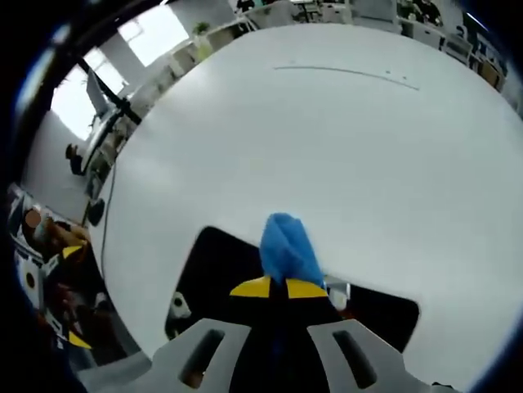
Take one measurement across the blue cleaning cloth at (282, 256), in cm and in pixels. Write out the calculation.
True span ≈ 3.7 cm
Edge pixels: (262, 264), (311, 246)
Apparent span = sqrt((311 - 262)^2 + (264 - 246)^2) = 52 px
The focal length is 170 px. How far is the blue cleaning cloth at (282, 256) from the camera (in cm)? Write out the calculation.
Distance = focal length * true span / apparent span = 170 * 3.7 / 52 = 12.1 cm
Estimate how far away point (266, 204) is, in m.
0.17
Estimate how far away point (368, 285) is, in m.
0.11
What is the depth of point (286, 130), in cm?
20.1
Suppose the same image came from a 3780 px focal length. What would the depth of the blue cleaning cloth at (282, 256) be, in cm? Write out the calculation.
Distance = focal length * true span / apparent span = 3780 * 3.7 / 52 = 269.0 cm
